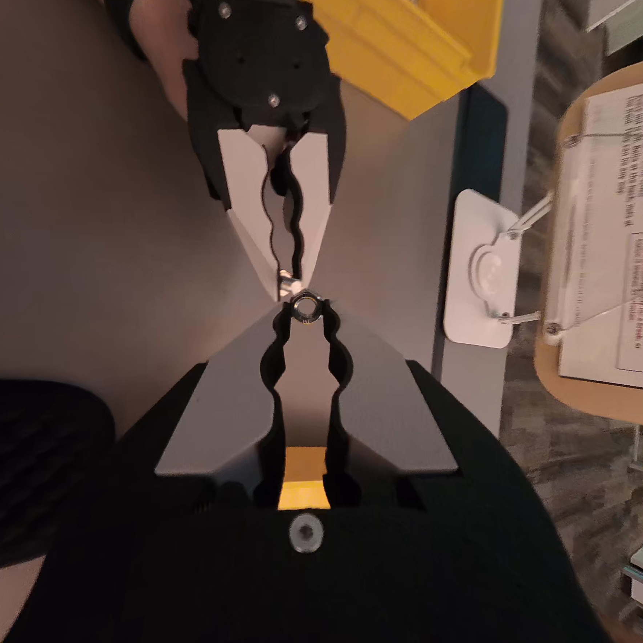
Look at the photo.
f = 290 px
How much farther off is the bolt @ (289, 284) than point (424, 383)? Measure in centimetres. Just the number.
10.3
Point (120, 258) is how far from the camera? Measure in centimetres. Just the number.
23.5
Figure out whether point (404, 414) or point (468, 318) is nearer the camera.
point (404, 414)
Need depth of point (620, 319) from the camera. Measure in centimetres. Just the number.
27.9
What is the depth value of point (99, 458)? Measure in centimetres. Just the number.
21.5
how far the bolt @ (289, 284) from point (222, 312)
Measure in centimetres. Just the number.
11.4
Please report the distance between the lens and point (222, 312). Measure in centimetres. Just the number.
27.5
